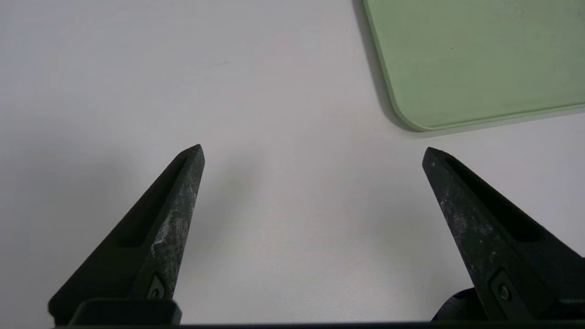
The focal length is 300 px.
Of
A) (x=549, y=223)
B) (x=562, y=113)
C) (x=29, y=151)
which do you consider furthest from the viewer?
(x=562, y=113)

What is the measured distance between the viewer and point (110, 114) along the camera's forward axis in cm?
23.8

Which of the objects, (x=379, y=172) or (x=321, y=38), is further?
(x=321, y=38)

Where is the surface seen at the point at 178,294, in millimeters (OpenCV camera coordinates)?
(-84, 94, 215)

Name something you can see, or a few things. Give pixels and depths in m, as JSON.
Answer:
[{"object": "white table", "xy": [274, 92], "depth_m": 0.264}]

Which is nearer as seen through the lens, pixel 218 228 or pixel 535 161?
pixel 218 228

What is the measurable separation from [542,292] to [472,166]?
244 mm

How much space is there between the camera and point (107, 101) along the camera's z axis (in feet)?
0.79

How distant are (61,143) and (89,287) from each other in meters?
0.22

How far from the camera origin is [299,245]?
0.778 ft

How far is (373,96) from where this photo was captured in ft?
0.91

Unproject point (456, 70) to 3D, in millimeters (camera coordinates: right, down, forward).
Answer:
(167, -97, 296)

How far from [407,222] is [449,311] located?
79 mm

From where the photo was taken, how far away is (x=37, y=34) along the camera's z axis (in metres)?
0.24

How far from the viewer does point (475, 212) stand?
90 mm

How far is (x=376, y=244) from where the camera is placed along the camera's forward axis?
0.25 meters

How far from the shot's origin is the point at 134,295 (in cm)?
6.5

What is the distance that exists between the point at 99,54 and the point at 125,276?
0.826 ft
